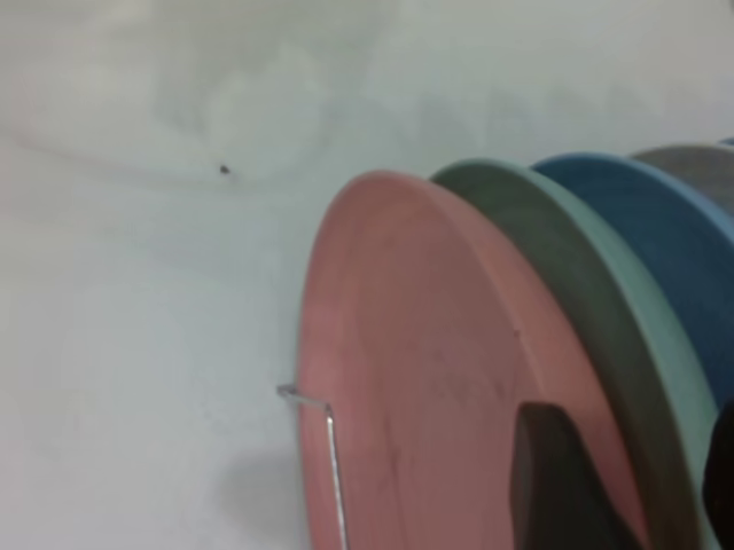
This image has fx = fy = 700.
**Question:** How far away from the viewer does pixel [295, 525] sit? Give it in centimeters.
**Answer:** 32.3 cm

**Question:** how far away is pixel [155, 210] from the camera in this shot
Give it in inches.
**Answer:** 13.6 in

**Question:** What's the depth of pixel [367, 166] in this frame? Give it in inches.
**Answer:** 14.8 in

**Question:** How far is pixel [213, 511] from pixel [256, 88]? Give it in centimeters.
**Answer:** 21.4 cm

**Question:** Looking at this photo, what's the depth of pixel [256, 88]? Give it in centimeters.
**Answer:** 37.2 cm

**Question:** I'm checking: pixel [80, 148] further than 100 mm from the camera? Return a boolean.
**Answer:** true

